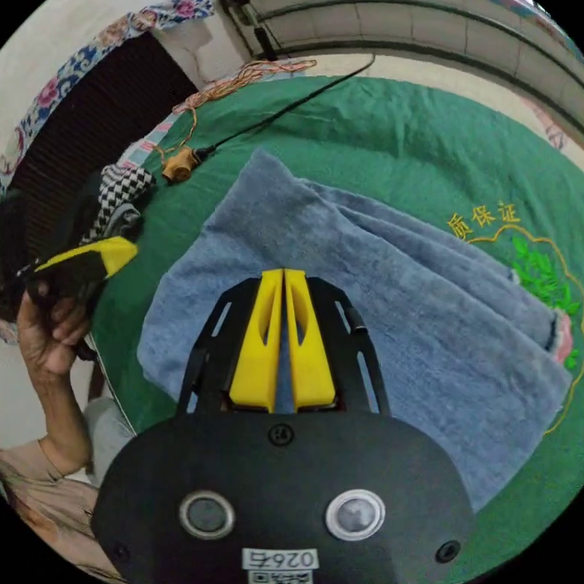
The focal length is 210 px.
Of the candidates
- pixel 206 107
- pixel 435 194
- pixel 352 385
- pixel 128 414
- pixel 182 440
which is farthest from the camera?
pixel 206 107

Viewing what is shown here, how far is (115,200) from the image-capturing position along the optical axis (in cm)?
30.3

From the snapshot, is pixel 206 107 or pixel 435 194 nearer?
pixel 435 194

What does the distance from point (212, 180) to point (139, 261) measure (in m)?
0.213

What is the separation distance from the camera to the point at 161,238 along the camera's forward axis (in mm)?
332

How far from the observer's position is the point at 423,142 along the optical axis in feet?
0.680

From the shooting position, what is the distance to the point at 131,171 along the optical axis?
1.053 feet

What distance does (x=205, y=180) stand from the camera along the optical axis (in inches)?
13.19

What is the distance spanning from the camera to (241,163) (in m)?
0.316

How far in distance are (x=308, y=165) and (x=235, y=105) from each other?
328 millimetres

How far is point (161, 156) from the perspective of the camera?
0.432 meters

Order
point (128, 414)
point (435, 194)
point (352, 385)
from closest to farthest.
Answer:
1. point (352, 385)
2. point (435, 194)
3. point (128, 414)

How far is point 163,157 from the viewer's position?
1.395ft

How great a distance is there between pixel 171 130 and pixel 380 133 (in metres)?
0.664

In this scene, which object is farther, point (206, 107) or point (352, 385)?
point (206, 107)

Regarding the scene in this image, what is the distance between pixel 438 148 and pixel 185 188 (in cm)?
44.6

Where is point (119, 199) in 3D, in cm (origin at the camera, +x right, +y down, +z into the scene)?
(-36.2, -18.6, 31.1)

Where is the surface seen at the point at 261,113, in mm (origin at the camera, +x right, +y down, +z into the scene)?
(-62, -367, 323)

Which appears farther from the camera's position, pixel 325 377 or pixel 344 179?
pixel 344 179

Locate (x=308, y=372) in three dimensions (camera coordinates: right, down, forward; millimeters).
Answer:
(6, 28, 69)

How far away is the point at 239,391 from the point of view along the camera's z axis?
63 mm

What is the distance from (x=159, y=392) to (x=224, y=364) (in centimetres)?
28.9

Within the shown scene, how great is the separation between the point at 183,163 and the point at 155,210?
0.117 meters
